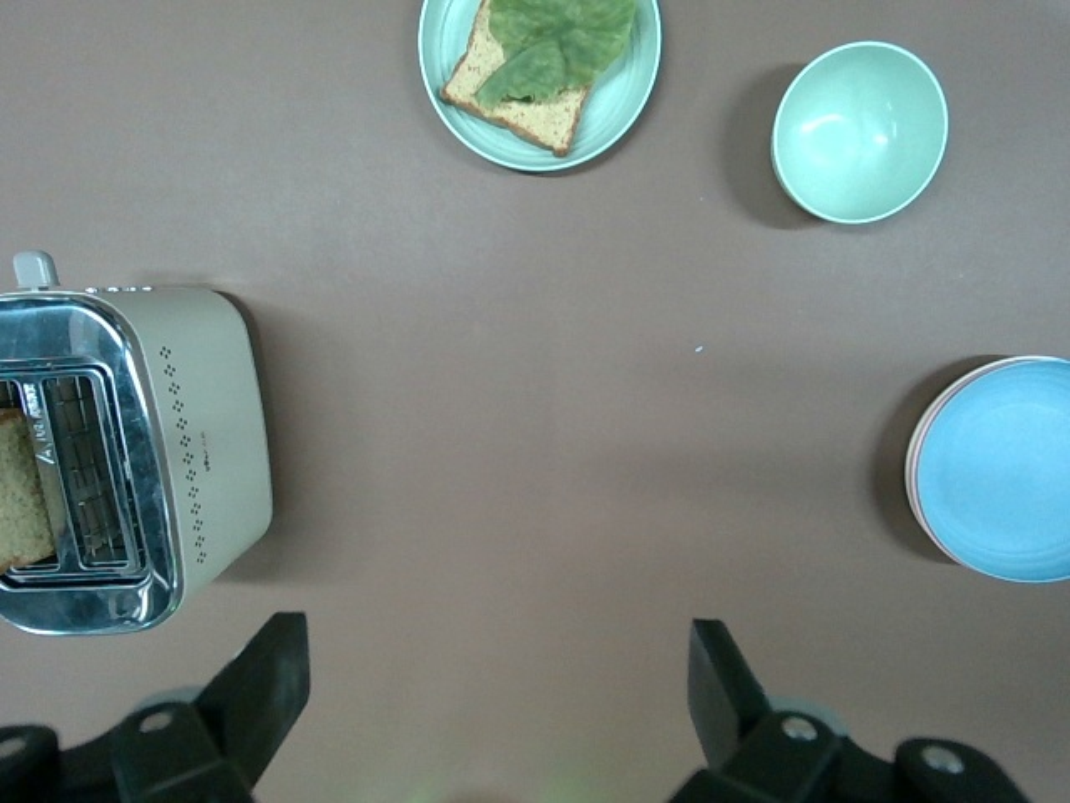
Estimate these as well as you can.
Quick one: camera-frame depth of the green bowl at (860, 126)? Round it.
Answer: Looks like 53cm.
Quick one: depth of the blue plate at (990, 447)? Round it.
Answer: Looks like 59cm.
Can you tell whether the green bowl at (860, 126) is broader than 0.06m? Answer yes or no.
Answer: yes
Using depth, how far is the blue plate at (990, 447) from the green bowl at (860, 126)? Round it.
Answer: ~31cm
